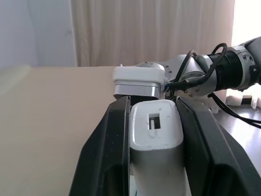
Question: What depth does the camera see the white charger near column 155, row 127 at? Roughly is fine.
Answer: 9 cm or so.

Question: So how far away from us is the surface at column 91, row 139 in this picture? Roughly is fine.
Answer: The surface at column 91, row 139 sits about 7 cm away.

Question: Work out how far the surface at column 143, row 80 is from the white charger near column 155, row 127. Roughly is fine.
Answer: Around 8 cm, point to point.

